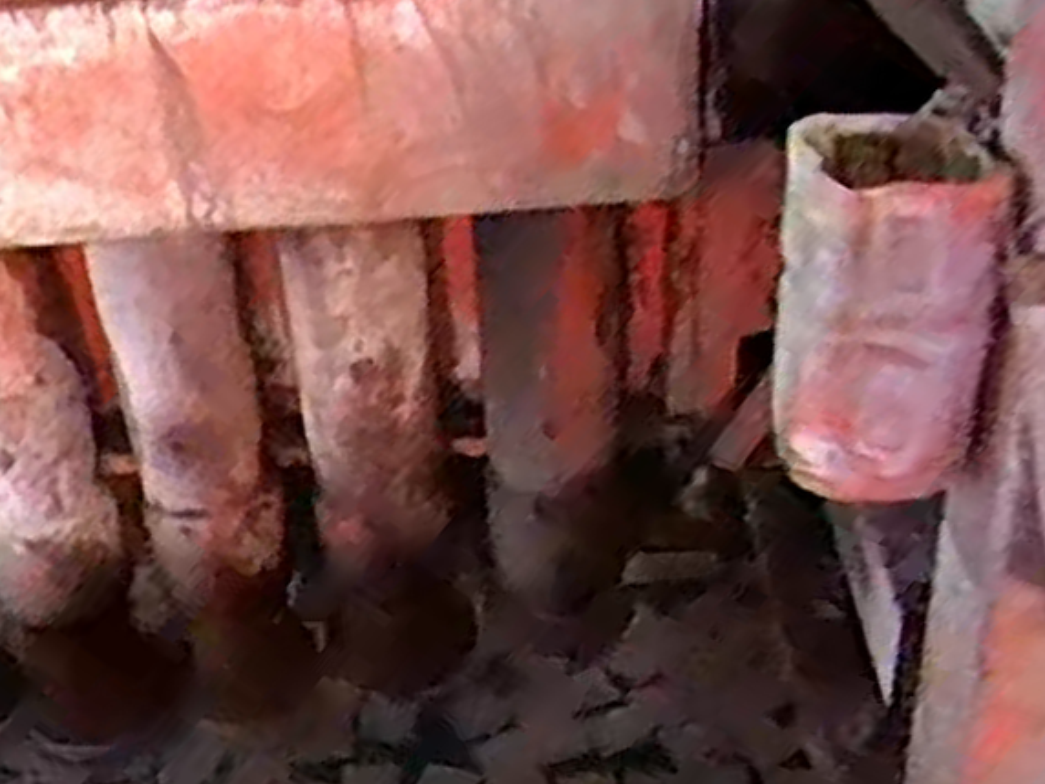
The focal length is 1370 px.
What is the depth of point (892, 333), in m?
0.51
